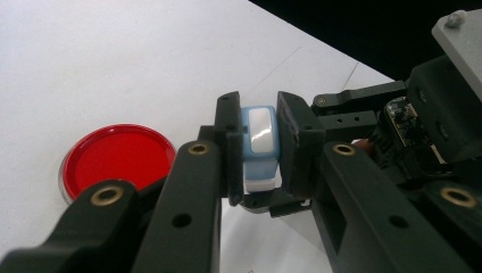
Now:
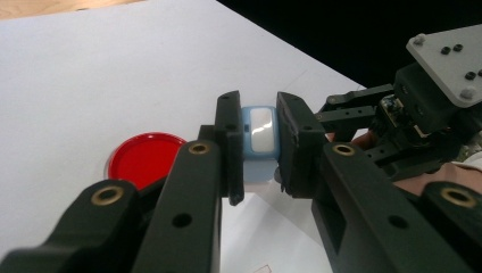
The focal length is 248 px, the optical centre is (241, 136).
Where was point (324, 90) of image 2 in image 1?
[317, 69]
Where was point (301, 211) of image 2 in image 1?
hidden
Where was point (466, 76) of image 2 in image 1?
out of view
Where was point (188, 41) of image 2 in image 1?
[166, 18]
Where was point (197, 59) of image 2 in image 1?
[176, 39]
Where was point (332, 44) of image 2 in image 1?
[328, 19]
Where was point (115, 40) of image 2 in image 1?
[81, 19]
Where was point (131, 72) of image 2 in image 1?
[99, 55]
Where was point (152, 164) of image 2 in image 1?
[119, 162]
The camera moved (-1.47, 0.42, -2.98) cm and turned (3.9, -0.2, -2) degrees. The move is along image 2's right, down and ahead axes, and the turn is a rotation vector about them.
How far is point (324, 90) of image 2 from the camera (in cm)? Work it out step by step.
In image 1: (317, 69)
Lens distortion: small
Without the rotation = (317, 69) rotated by (-3.9, 0.2, 2) degrees = (319, 89)
Parallax in x = 319 - 324 = -5 px, too small to triangulate
Depth by eye ≈ 40.8 cm
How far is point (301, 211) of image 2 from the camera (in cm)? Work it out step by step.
In image 1: hidden, so can't triangulate
Depth by eye ≈ 23.7 cm
